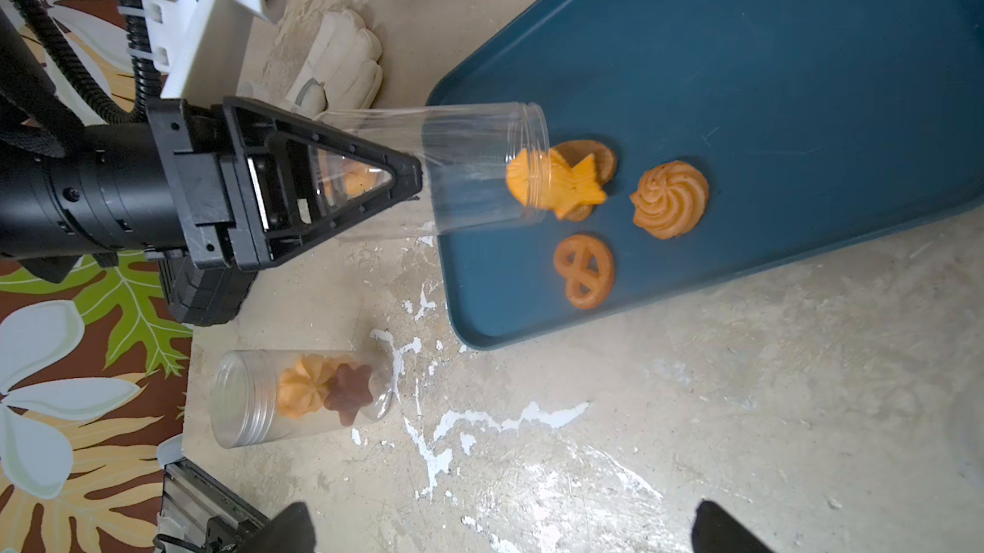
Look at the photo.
**Moving the white glove away from the photo's centre by pushing: which side is the pusher on, left or right?**
Right

**If the pretzel cookie @ (584, 268) were pushed sideways until it fit snugly against the white glove, which way would it travel in the photo, left or right?**
Left

**Towing the swirl cookie @ (671, 197) and the white glove away from the lens together, is the white glove the trailing one?**
No

**If the camera panned left, would the blue tray @ (782, 86)'s distance from the centre of the view grow?**
Yes

**If the white glove were put where the pretzel cookie @ (584, 268) is and the pretzel cookie @ (584, 268) where the white glove is, would the pretzel cookie @ (584, 268) be moving toward the camera?**
No

**Moving the blue tray @ (782, 86) away from the photo's centre by pulling: which side is the puller on, right or left?**
Right

